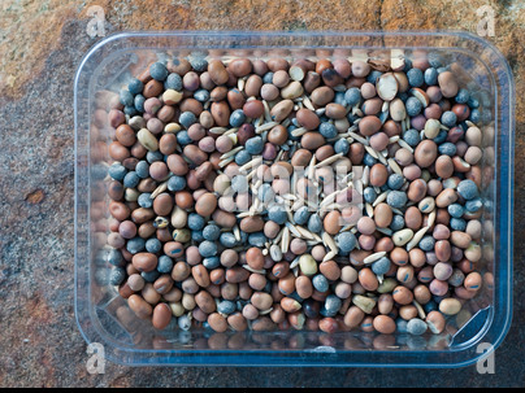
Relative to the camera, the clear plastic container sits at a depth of 28.6 centimeters.
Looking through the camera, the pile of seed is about 28.3 centimeters away.
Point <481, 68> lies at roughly 28.6 centimeters from the camera.
